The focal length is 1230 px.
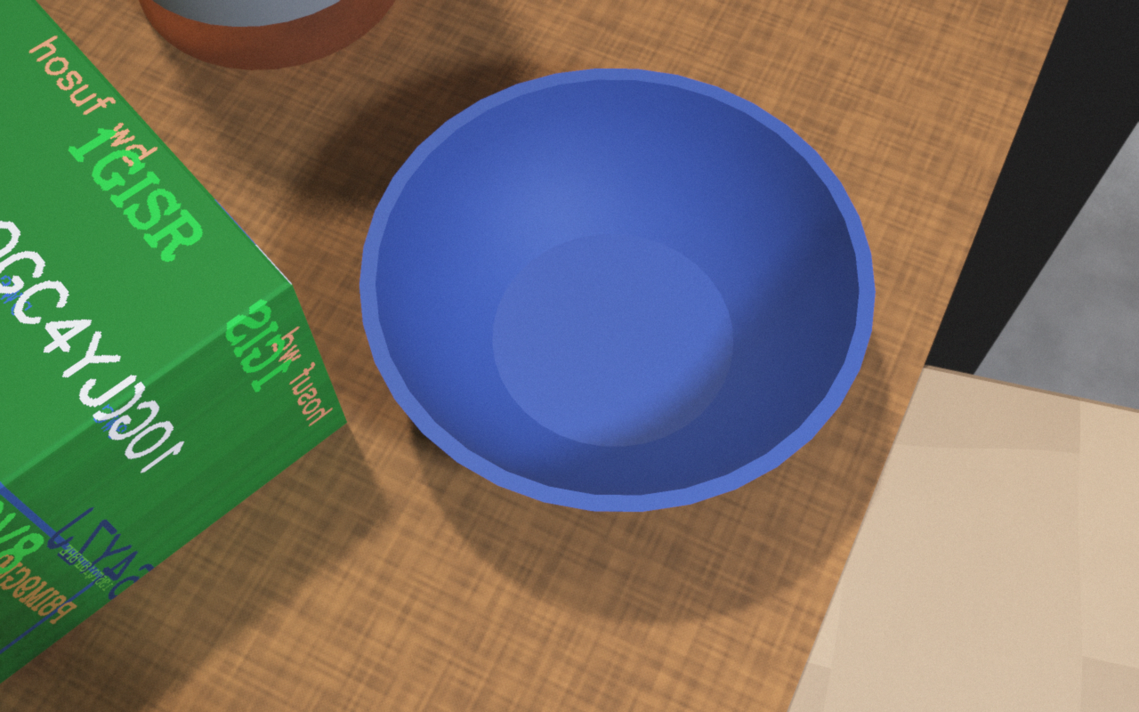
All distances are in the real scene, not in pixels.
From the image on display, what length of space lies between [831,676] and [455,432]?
0.274 ft

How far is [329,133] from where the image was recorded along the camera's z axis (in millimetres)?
286

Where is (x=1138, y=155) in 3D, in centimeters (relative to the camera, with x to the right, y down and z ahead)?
(52.0, -18.3, 112.6)

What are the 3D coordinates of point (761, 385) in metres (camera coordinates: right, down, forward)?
(0.038, 0.006, 0.245)

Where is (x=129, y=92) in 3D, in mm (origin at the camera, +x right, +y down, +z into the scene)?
(-104, -62, 291)

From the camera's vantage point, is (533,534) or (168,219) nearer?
(168,219)

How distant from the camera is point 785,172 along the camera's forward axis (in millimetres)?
250

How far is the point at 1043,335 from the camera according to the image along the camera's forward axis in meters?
1.041

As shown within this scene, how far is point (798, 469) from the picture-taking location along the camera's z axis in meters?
0.247

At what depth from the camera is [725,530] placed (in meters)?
0.241

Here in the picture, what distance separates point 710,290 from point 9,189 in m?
0.136

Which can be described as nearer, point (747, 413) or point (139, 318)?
point (139, 318)

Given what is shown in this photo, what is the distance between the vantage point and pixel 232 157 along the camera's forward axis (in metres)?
0.283

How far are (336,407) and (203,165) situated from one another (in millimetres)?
76

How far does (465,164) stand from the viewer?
0.832 ft

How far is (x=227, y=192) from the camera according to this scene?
0.913 ft

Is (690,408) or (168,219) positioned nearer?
(168,219)

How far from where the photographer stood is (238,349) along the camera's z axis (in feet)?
0.671

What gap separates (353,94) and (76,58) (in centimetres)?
7.8

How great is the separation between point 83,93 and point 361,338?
0.241ft

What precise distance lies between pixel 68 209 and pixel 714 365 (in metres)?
0.126
